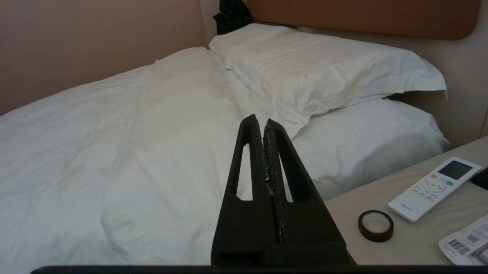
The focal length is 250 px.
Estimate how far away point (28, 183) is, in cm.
66.0
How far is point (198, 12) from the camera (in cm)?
248.1
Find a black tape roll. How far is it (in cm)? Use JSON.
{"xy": [376, 225], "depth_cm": 42.6}
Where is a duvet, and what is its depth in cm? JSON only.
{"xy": [133, 133], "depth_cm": 70.8}
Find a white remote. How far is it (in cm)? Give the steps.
Location: (434, 188)
Edges: (426, 175), (444, 199)
Span in pixels = √((444 - 426)² + (199 - 175)²) = 30 px
Physical span ≈ 5.4 cm
Distance from the camera = focal length · physical span / span in pixels = 250 · 5.4 / 30 = 45.0 cm
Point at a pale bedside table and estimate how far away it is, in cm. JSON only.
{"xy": [406, 239], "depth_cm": 40.2}
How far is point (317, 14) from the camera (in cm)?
102.9
